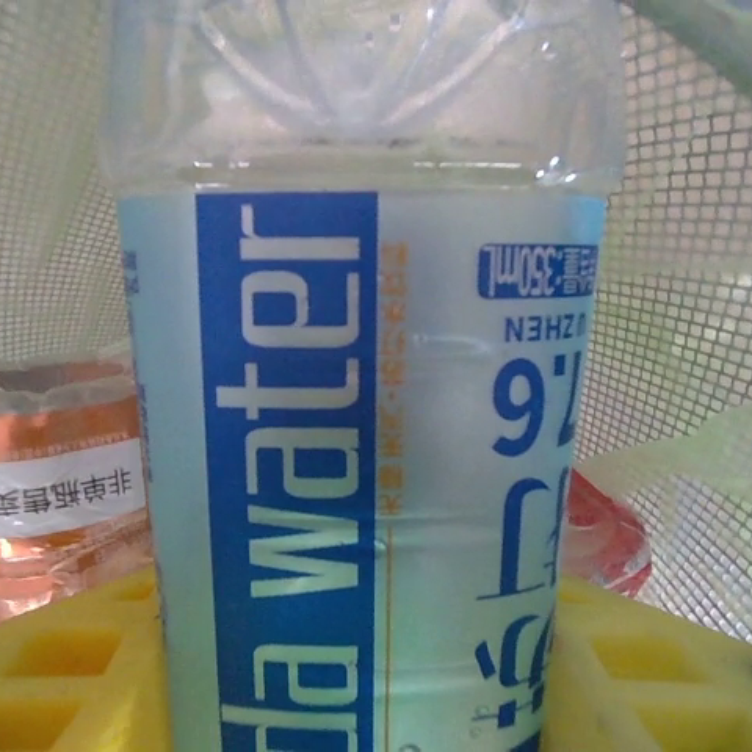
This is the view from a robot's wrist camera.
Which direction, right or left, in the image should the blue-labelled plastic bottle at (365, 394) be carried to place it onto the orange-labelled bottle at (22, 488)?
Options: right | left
left
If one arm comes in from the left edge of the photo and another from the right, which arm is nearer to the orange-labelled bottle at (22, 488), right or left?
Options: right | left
left
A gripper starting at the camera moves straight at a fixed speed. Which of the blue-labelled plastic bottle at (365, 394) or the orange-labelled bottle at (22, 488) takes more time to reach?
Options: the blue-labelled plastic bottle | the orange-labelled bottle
the orange-labelled bottle
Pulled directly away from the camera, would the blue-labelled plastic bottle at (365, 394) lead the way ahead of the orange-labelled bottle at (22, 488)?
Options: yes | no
no
